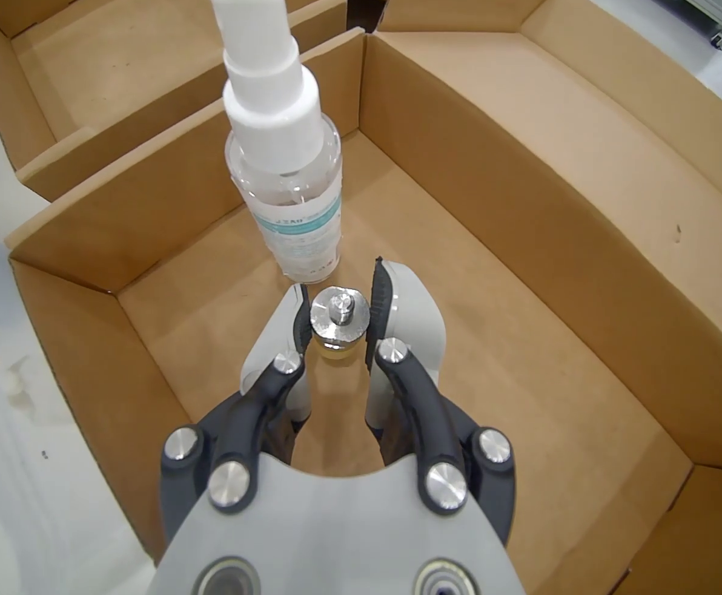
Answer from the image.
Input: How far back is the spot at pixel (312, 227) relative to the spray bottle located at (284, 176), as seen by the camera in meters? Tell me briefly.
Output: Looks like 0.026 metres.
Input: If you measured straight from the spray bottle located at (284, 176) to the spot at pixel (552, 565) with a ruler, what would you get in meters? Tell me briefly.
Output: Roughly 0.225 metres.
Input: Measure the straight-line distance from the spot at pixel (427, 169) to the spot at pixel (45, 475). Measure in meters. Tell me briefly.
Output: Best guess: 0.295 metres.
Input: Between the spot at pixel (243, 408) and the spot at pixel (276, 160), what's the distance in meters? Tell me briefly.
Output: About 0.069 metres.
Input: whether the spot at pixel (276, 160) is farther from the viewer than the spot at pixel (45, 475)
Output: no
Input: Which one is more in the foreground, the spot at pixel (552, 565) or the spot at pixel (243, 408)? Tell me briefly.
Output: The spot at pixel (243, 408), it seems.
Input: Range to the spot at pixel (427, 169) in meters? Tell me briefly.
Output: Around 0.187 metres.
